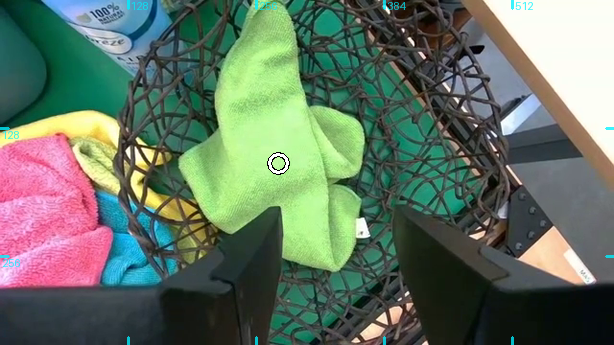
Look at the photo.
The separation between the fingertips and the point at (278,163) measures 15.5 cm.
